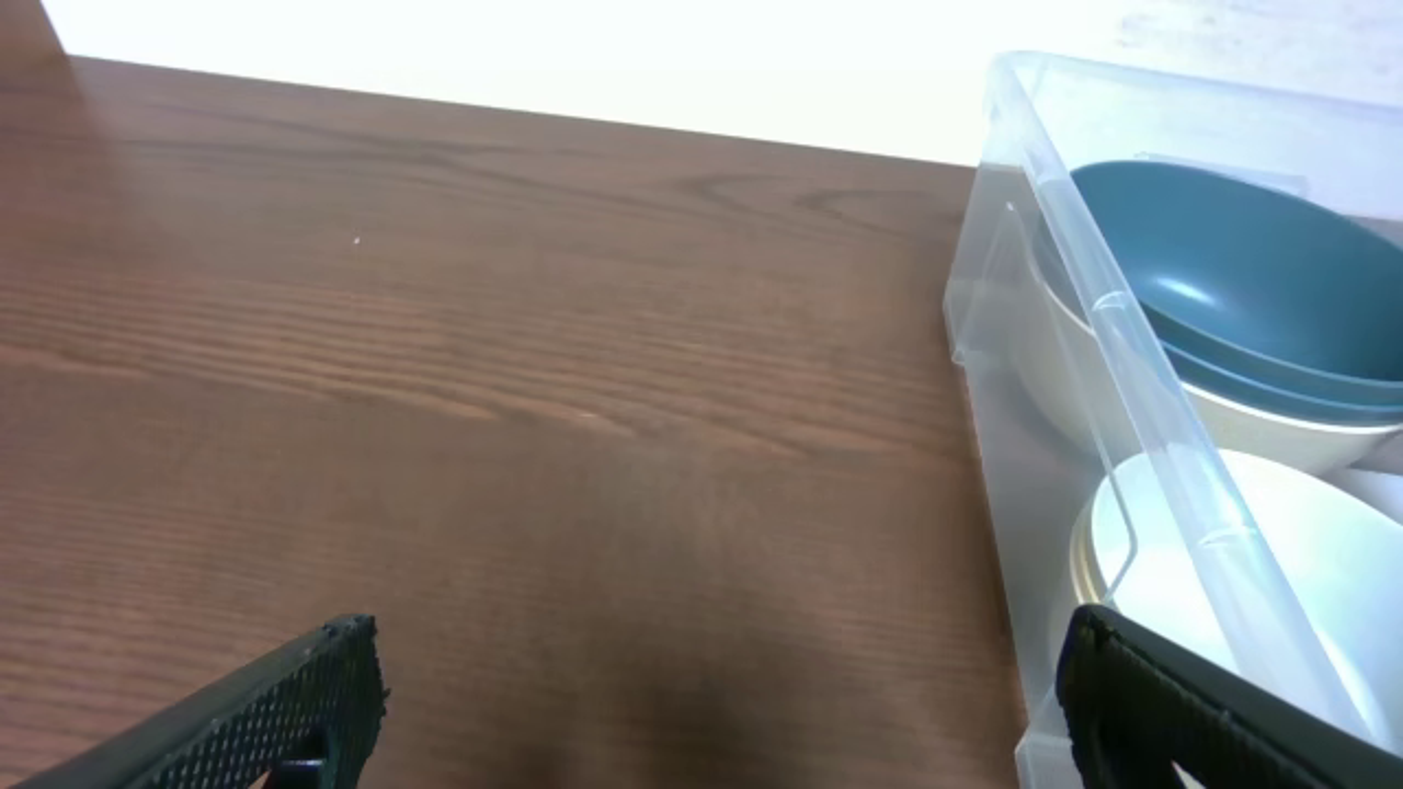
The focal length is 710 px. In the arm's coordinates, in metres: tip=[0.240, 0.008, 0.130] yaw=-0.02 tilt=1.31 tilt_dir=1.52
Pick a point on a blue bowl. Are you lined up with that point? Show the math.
Blue bowl: pixel (1263, 281)
Going straight down, the gripper lands: below the image
Offset right in the image ≈ 0.292 m
Offset up in the image ≈ 0.260 m
Image right, in the arm's axes = (cos(yaw), sin(yaw)) = (cos(-0.02), sin(-0.02)) = (1.000, -0.020)
Image up, in the arm's axes = (-sin(yaw), cos(yaw)) = (0.020, 1.000)
Move = offset right × image right + offset up × image up = 0.292 × (1.000, -0.020) + 0.260 × (0.020, 1.000) = (0.297, 0.254) m
Target = tip + move = (0.240, 0.008) + (0.297, 0.254) = (0.537, 0.262) m
Distance to move = √(0.297² + 0.254²) = 0.391 m
Lined up (within 0.02 m)? 0.391 ≥ 0.02, so no
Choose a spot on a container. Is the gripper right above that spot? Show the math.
Container: pixel (1084, 112)
Going straight down, the gripper lands: below the image
Offset right in the image ≈ 0.196 m
Offset up in the image ≈ 0.320 m
Image right, in the arm's axes = (cos(yaw), sin(yaw)) = (cos(-0.02), sin(-0.02)) = (1.000, -0.020)
Image up, in the arm's axes = (-sin(yaw), cos(yaw)) = (0.020, 1.000)
Move = offset right × image right + offset up × image up = 0.196 × (1.000, -0.020) + 0.320 × (0.020, 1.000) = (0.202, 0.316) m
Target = tip + move = (0.240, 0.008) + (0.202, 0.316) = (0.442, 0.324) m
Distance to move = √(0.202² + 0.316²) = 0.375 m
Lined up (within 0.02 m)? 0.375 ≥ 0.02, so no
